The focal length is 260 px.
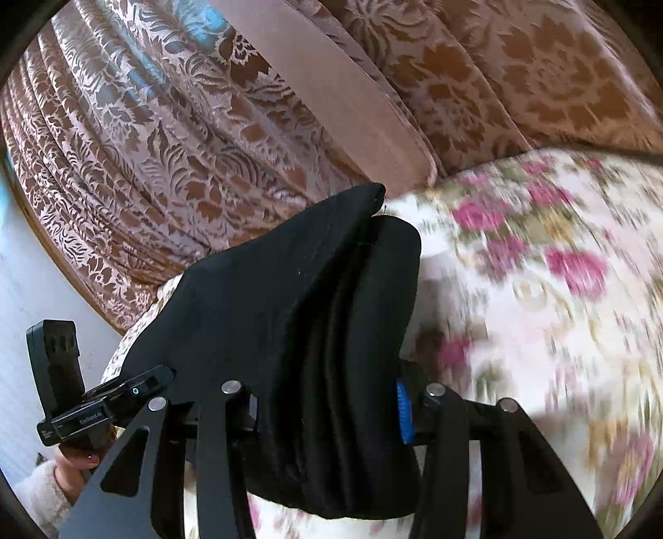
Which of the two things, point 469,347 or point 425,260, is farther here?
point 425,260

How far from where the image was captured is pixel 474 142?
312 mm

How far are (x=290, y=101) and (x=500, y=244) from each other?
363 mm

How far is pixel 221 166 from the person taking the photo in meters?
0.385

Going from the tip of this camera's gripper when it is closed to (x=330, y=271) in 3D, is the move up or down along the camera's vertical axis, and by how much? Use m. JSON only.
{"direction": "up", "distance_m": 0.040}

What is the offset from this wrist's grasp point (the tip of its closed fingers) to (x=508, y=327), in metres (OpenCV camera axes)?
(0.132, 0.001, 0.026)

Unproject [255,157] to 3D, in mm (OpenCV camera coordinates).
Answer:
(-125, -198, 374)

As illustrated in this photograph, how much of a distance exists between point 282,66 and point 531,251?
1.154 feet

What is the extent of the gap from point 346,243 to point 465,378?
0.404ft

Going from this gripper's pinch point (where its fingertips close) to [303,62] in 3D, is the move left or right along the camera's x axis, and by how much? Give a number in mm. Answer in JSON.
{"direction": "left", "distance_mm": 35}

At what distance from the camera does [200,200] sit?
44.4 cm

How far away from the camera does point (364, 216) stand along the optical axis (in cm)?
14.9

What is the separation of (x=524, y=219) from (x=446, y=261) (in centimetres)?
10.5

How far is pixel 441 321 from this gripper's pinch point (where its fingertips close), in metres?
0.109

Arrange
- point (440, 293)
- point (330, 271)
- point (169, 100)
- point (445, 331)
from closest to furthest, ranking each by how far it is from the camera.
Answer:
point (330, 271)
point (445, 331)
point (440, 293)
point (169, 100)

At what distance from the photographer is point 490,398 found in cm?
12.8

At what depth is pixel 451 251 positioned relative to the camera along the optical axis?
23.9cm

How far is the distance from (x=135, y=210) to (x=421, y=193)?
606 millimetres

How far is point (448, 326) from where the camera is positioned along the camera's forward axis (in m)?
0.186

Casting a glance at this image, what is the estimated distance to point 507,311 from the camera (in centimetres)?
16.4

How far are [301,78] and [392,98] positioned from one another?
4.62 inches

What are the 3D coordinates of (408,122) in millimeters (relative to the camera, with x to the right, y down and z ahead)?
(98, -197, 270)

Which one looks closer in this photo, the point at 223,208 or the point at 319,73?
the point at 319,73

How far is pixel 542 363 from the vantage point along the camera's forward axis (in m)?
0.121

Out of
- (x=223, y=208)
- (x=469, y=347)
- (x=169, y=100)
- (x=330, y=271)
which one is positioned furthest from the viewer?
(x=223, y=208)

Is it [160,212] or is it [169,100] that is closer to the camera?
[169,100]

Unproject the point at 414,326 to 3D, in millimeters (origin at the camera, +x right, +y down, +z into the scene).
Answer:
(70, 41, 204)
